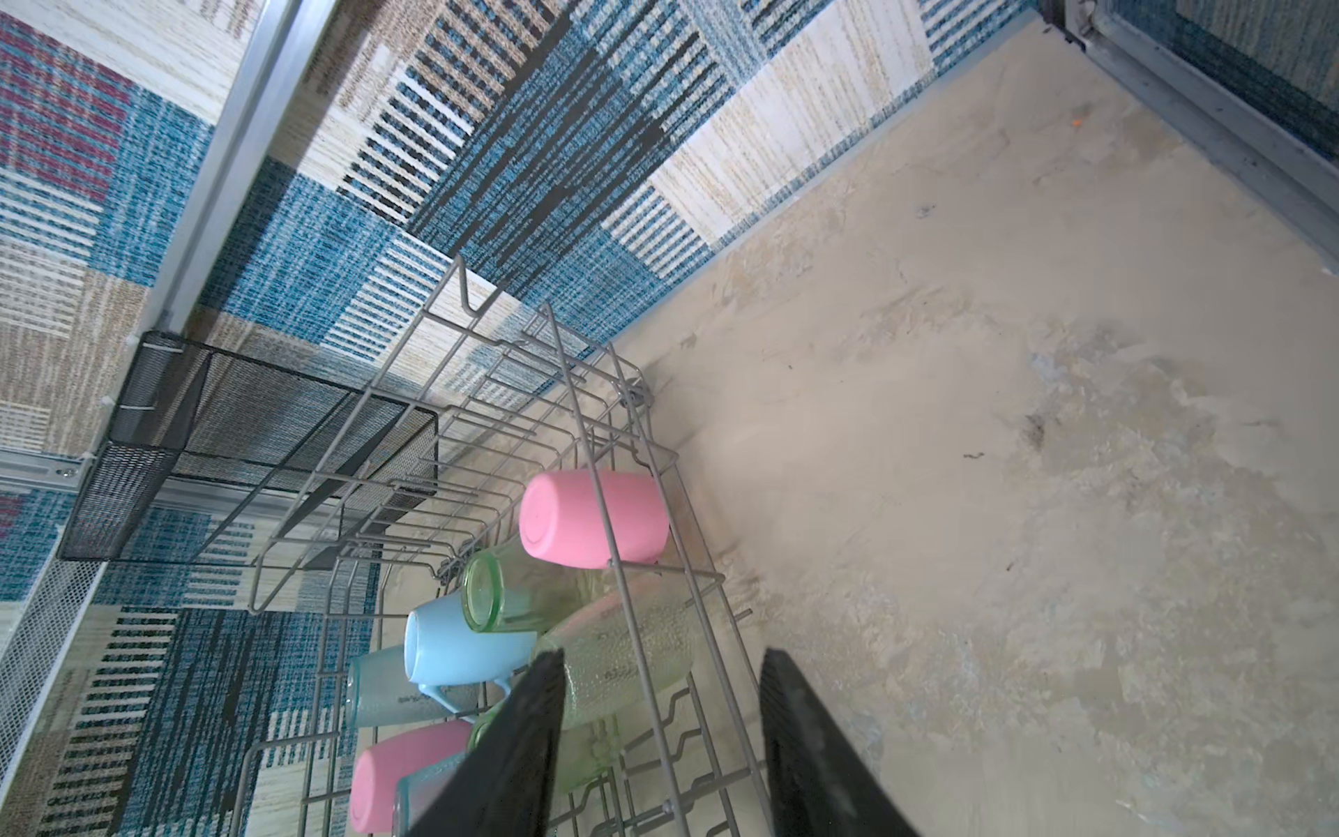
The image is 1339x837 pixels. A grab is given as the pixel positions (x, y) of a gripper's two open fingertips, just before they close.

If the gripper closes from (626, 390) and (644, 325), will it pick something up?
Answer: No

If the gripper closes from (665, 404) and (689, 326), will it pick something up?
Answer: No

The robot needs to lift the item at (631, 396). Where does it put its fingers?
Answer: [[634, 430], [648, 373]]

